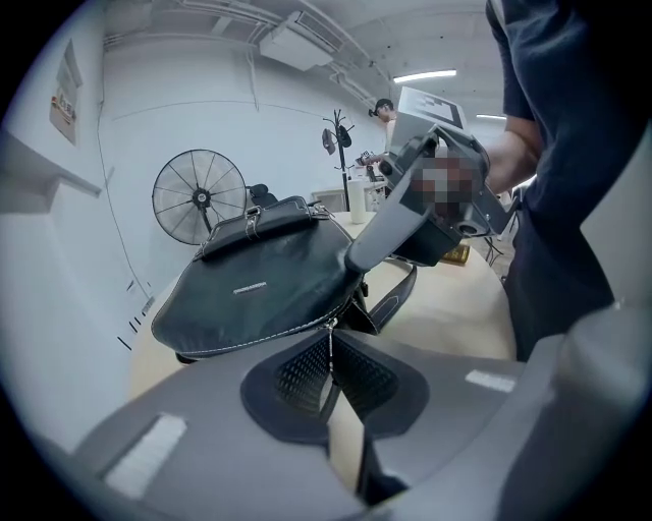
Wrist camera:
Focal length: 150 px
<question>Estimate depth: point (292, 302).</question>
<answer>0.125 m</answer>
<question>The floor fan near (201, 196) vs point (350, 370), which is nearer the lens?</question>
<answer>point (350, 370)</answer>
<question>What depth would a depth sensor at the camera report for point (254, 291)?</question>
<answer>0.145 m</answer>
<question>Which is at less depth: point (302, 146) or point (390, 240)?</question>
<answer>point (390, 240)</answer>
